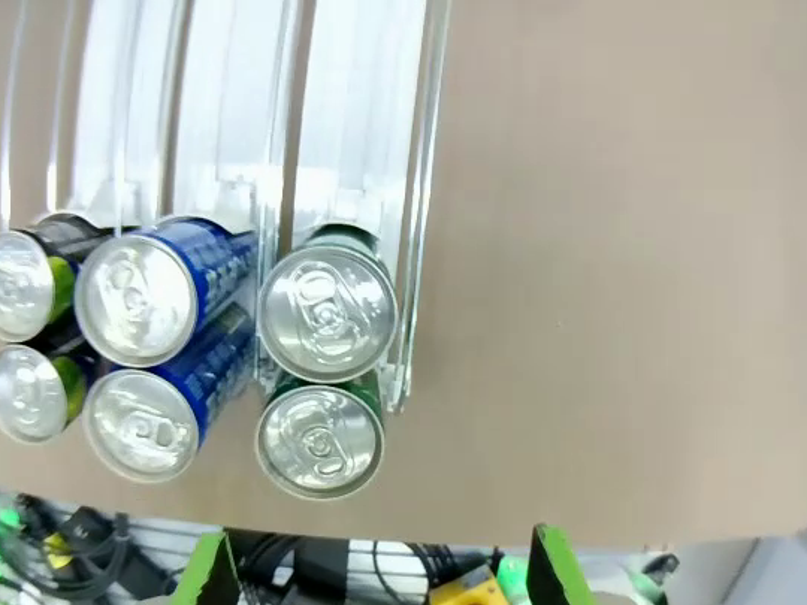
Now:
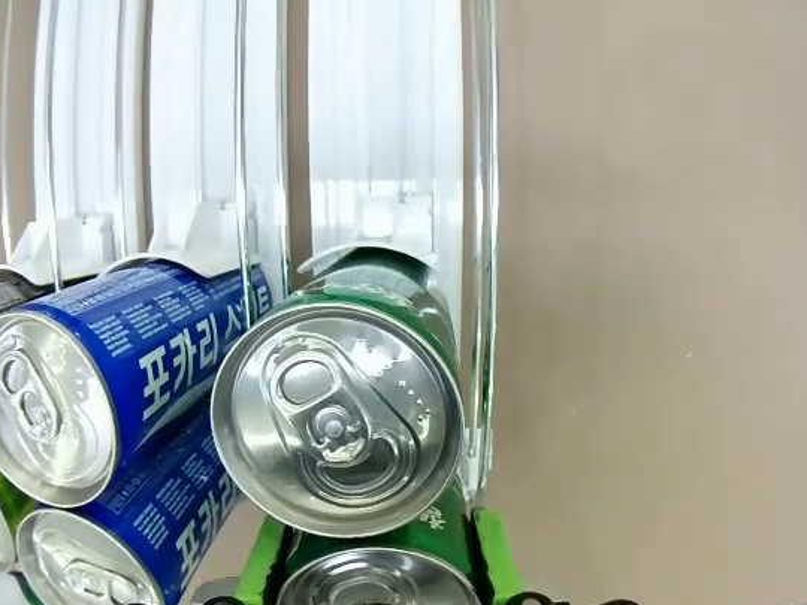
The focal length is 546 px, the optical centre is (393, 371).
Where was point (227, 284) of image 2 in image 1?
[240, 241]
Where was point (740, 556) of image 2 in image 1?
[610, 492]
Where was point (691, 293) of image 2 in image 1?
[567, 278]
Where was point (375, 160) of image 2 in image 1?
[346, 165]
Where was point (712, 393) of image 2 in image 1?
[581, 354]
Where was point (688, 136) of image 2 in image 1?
[574, 165]
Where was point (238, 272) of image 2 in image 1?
[249, 233]
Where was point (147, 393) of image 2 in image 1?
[207, 297]
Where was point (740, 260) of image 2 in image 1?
[608, 257]
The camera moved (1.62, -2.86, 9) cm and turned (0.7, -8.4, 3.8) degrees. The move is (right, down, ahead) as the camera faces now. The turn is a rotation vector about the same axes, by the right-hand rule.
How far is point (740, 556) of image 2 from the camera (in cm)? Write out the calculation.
Same point in image 1: (610, 492)
Lens distortion: too large to triangulate
Depth by eye ≈ 27.5 cm
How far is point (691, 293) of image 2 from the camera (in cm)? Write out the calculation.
Same point in image 1: (567, 278)
Lens distortion: too large to triangulate
Depth by eye ≈ 22.9 cm
